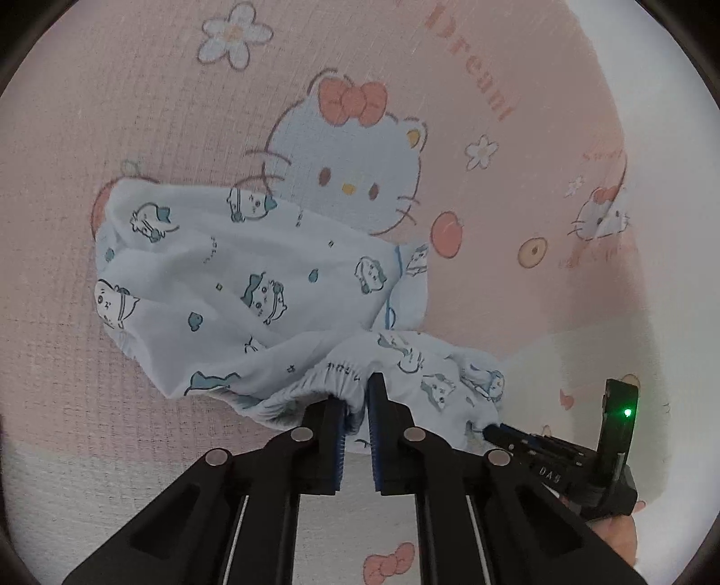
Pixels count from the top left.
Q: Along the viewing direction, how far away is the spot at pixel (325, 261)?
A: About 8.2 inches
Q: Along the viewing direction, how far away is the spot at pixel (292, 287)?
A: About 7.5 inches
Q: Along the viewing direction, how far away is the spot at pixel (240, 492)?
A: About 2.3 inches
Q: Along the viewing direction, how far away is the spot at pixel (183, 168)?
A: About 6.0 inches
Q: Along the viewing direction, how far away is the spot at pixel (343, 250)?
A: About 8.6 inches
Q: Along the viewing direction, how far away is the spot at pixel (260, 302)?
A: About 7.0 inches
